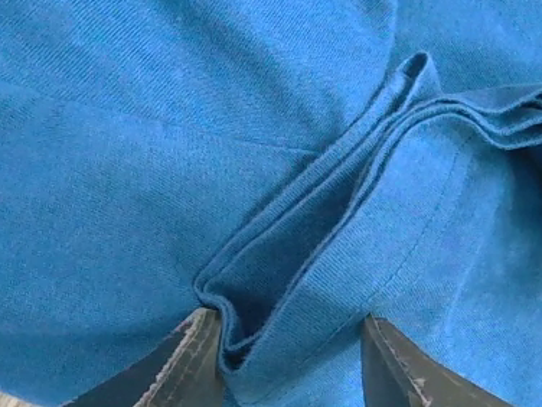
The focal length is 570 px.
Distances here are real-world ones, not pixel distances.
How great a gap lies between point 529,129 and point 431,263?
4.5cm

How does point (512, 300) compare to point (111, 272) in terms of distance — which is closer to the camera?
point (111, 272)

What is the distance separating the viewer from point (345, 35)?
148mm

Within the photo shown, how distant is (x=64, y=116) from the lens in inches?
5.29

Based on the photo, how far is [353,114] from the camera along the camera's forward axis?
0.148 meters

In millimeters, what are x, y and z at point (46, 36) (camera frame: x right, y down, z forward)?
(-51, -38, 136)

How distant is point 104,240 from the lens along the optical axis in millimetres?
137

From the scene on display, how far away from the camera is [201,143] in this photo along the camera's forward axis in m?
0.142

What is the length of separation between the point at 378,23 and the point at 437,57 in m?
0.028

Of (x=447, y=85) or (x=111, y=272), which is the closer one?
(x=111, y=272)

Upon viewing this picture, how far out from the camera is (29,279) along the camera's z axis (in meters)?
0.132

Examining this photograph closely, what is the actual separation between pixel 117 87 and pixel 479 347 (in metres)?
0.122

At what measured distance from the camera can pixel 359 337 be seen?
0.143m

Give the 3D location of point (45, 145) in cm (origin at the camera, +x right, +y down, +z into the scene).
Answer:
(-5.1, -1.3, 13.2)

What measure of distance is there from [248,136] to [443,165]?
5.2 centimetres

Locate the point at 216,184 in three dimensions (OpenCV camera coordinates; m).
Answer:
(-0.013, -0.005, 0.144)

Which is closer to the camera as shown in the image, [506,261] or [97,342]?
[97,342]

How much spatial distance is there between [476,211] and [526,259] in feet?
0.087

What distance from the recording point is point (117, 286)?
13.9 centimetres

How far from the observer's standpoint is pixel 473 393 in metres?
0.086

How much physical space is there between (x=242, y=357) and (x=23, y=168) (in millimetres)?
68
